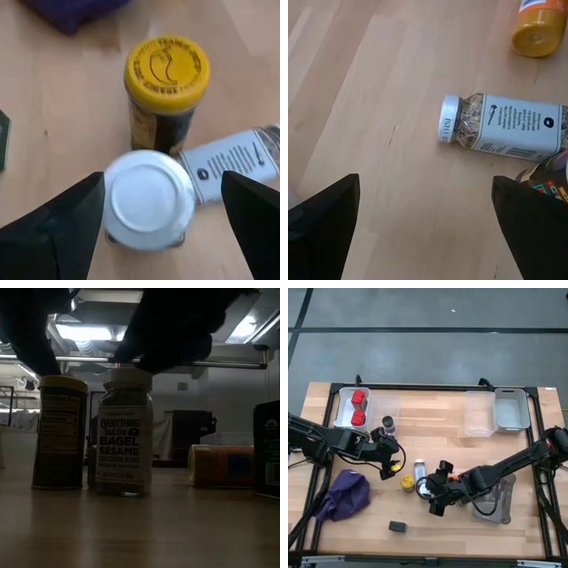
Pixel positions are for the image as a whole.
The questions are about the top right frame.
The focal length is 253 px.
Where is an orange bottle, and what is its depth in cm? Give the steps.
Position in the image: (542, 28)
Opposite edges: (516, 21), (564, 32)
Span in the image = sqrt((564 - 516)^2 + (32 - 21)^2) = 49 px
Real span: about 4.5 cm
Depth = focal length * real span / span in the image = 253 * 4.5 / 49 = 23.2 cm
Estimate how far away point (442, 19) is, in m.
0.301
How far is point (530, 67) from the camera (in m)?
0.270
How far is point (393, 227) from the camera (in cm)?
24.0
